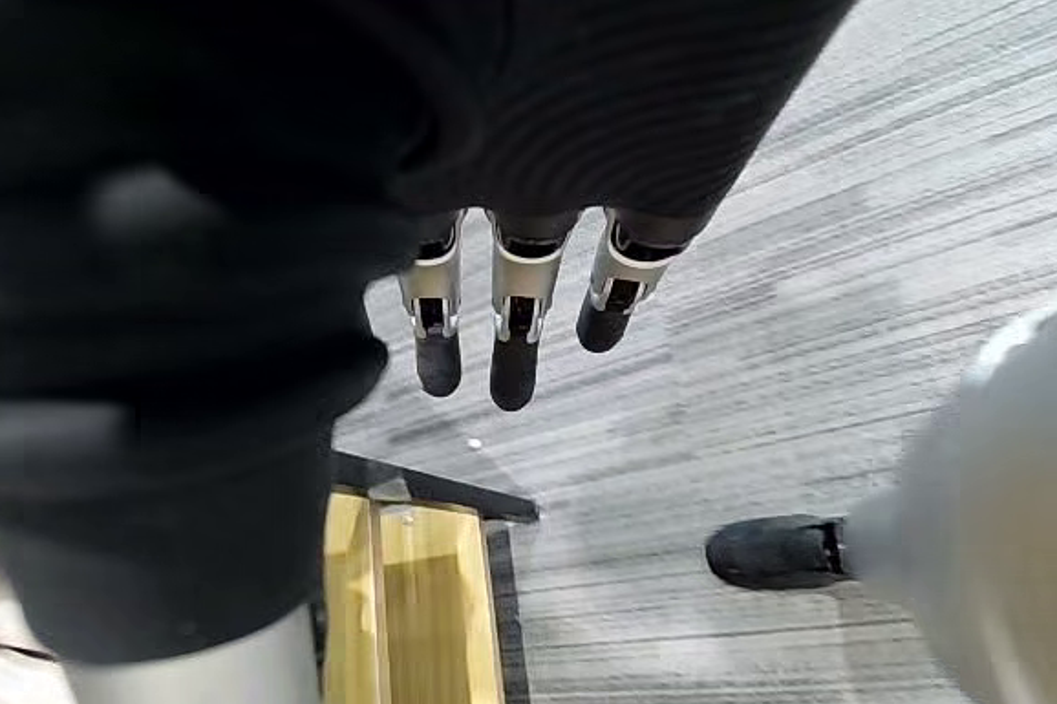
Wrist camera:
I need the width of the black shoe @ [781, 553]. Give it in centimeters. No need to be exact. Best guess: 6 centimeters.
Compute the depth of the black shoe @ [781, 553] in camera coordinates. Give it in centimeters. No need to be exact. It's about 48 centimeters away.
